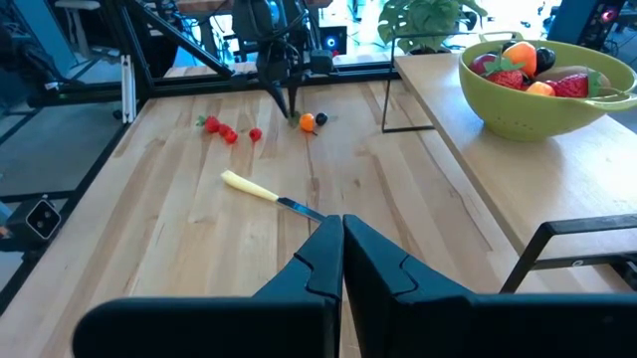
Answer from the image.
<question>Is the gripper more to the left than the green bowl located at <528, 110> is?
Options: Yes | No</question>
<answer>Yes</answer>
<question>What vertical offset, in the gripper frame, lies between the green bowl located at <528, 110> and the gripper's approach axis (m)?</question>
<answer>up 0.011m</answer>
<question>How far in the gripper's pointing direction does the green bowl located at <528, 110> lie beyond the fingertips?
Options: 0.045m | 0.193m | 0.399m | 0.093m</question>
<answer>0.193m</answer>
